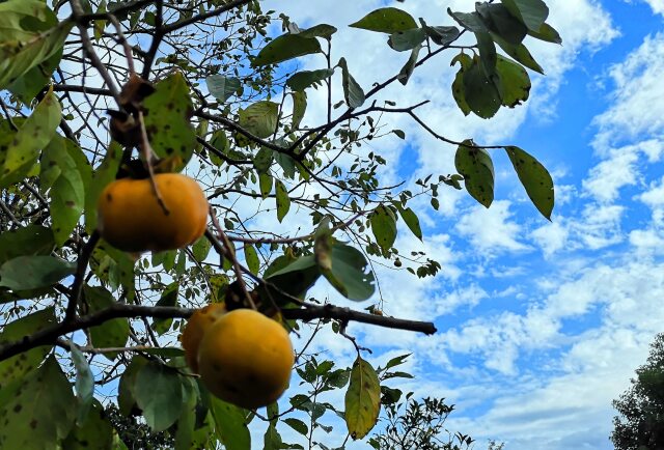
[request] Does the camera see the green leaf at <64, 190> from a shorter distance than pixel <360, 386>? Return a boolean.
[reply] True
[request] What is the depth value of the small green leaf at <170, 119>? (Unit: cm) Number only.
[reply] 70.9
[request] At what distance from the camera does the persimmon at <148, 216> appear? (Unit: cm) Number only.
[reply] 61.7
[request] If I'm looking through this camera, how far away is pixel <156, 231>? (Unit: cm) Number only.
[reply] 62.2
[request] Please give distance of the small green leaf at <170, 119> from the green leaf at <64, 190>. (Unit: cm) Number only.
[reply] 20.7
[request] Under 40 centimetres from the camera, pixel <21, 247>? Return a boolean.
[reply] False
[request] i need the depth for pixel <130, 199>
(Unit: cm) Number only.
[reply] 62.1
